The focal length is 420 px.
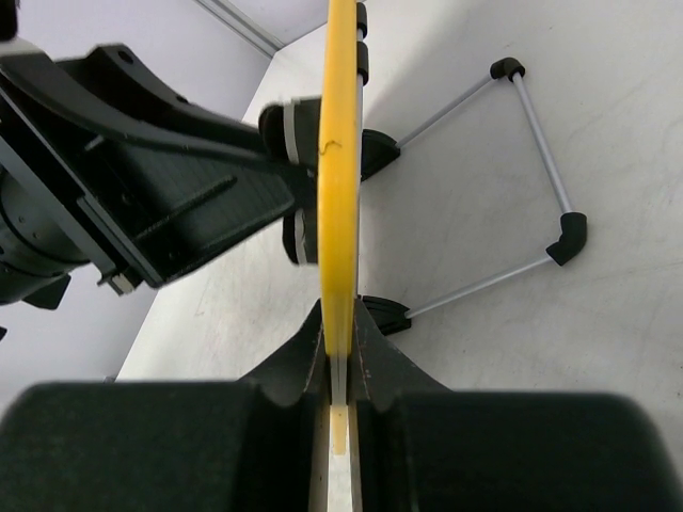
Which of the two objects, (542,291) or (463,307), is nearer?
(542,291)

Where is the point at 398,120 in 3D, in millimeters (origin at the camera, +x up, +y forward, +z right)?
(122, 358, 48)

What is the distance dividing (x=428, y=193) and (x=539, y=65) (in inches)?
4.08

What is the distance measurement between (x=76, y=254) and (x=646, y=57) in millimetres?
300

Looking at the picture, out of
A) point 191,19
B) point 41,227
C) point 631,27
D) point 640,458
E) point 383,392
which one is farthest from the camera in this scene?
point 191,19

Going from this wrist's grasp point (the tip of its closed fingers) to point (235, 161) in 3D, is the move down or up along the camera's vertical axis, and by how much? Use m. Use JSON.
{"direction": "up", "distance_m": 0.058}

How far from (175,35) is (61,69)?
675 mm

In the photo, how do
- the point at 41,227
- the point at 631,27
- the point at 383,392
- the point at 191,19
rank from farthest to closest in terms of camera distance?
the point at 191,19 > the point at 631,27 > the point at 41,227 > the point at 383,392

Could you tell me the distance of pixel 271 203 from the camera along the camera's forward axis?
175 mm

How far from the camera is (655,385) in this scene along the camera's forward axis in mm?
153

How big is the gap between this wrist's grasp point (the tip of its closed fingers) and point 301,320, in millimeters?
215

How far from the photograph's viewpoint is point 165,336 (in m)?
0.629

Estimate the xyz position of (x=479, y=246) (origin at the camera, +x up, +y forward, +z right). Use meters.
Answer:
(0.009, 0.239, 0.079)

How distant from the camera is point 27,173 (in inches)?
6.36

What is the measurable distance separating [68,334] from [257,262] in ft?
1.624

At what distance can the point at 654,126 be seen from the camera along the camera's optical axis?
0.621ft

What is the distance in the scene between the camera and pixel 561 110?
23.1cm

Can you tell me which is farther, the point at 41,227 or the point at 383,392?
the point at 41,227

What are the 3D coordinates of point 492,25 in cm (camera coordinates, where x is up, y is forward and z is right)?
(17.8, 31.0, 11.3)

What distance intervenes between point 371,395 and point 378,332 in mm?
40

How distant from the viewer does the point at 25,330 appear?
70.5cm

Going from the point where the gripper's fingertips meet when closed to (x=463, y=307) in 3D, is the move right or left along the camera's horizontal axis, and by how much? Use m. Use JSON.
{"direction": "right", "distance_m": 0.069}

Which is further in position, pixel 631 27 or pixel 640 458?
pixel 631 27

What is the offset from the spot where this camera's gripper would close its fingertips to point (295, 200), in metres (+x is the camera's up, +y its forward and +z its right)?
(0.043, 0.024, -0.018)

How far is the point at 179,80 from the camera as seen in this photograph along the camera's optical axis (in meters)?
0.741

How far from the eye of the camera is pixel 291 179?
17.1cm

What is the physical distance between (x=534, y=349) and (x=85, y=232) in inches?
8.03
